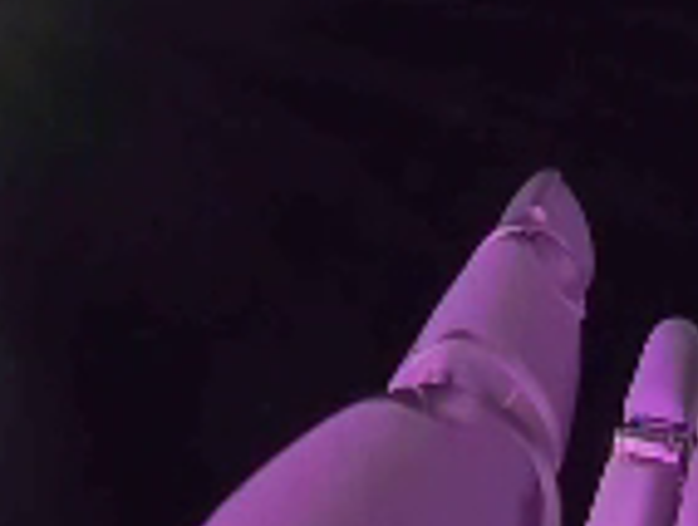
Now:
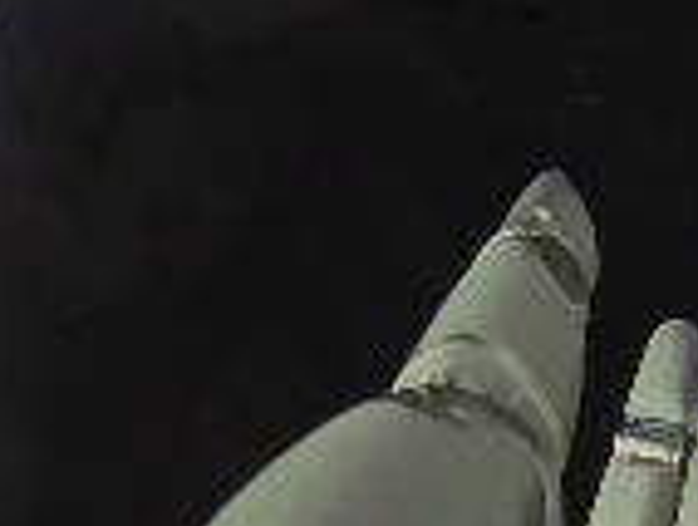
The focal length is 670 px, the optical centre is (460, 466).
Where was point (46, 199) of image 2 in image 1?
out of view
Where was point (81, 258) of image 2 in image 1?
[20, 370]
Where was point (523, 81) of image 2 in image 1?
[457, 222]
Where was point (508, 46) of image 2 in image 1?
[444, 185]
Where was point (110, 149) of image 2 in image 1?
[54, 262]
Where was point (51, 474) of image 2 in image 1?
out of view
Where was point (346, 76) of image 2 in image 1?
[284, 207]
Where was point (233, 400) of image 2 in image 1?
out of view
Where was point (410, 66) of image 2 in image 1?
[347, 201]
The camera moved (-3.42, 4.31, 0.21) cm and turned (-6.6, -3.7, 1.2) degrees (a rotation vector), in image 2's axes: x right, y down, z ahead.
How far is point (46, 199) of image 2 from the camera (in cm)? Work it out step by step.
Same point in image 1: out of view, so can't triangulate
Estimated depth ~ 86.7 cm
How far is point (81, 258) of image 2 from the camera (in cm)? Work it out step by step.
Same point in image 1: (20, 370)
Lens distortion: too large to triangulate
Estimated depth ~ 83.6 cm
